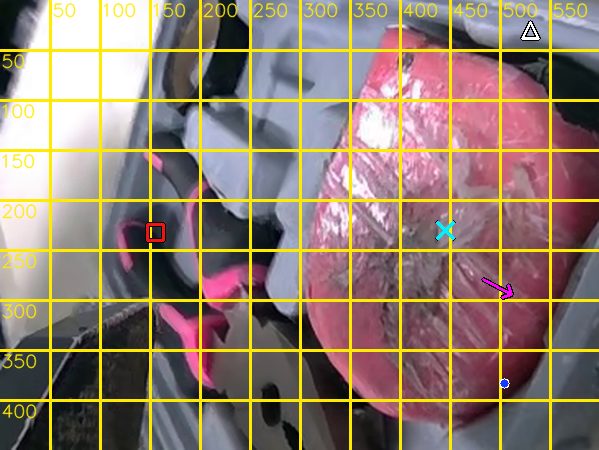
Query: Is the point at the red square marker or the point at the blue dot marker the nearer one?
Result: It looks like the point at the blue dot marker is nearer.
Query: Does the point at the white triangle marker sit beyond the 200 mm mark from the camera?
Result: No
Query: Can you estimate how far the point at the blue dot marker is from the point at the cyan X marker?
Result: Approximately 22 mm.
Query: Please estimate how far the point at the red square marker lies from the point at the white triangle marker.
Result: Around 164 mm.
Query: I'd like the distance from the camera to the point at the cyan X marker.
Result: The depth is 90 mm.
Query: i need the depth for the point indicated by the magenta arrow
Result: 80 mm.
